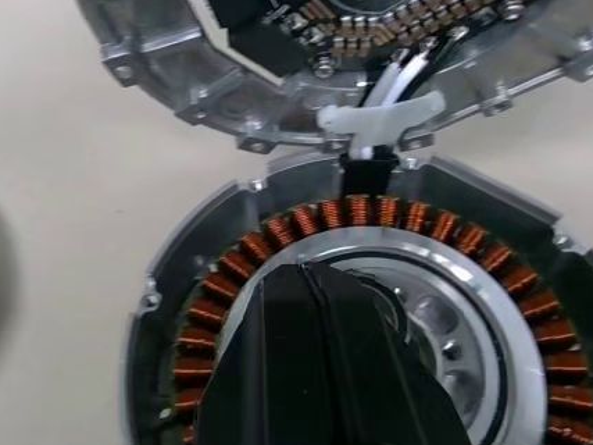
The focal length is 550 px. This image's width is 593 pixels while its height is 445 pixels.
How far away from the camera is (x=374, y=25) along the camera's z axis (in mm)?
94

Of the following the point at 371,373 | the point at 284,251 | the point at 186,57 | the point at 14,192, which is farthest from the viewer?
the point at 14,192

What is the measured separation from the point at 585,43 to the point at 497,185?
31 mm

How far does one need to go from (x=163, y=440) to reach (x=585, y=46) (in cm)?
10.2

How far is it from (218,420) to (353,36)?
67 millimetres

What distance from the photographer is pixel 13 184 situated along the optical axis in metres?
0.15

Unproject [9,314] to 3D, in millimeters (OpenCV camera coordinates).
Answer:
(-74, 24, 134)

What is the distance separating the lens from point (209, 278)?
0.11 m

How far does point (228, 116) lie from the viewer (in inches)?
4.16

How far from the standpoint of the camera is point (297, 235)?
0.12 m

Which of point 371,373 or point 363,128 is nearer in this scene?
point 371,373

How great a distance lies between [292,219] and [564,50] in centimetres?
6.0

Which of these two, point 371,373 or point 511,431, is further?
point 511,431

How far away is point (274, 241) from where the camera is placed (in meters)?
0.12

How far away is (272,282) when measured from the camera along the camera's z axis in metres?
0.09

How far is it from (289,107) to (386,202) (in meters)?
0.03

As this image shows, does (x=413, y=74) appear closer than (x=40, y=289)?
Yes

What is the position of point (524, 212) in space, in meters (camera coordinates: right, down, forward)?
(0.046, -0.002, 0.118)

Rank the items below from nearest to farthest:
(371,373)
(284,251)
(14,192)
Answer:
(371,373) → (284,251) → (14,192)

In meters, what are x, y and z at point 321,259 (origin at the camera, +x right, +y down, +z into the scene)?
(0.005, 0.008, 0.115)

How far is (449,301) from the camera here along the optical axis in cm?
11.1

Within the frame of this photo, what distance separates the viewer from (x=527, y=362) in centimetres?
10.6
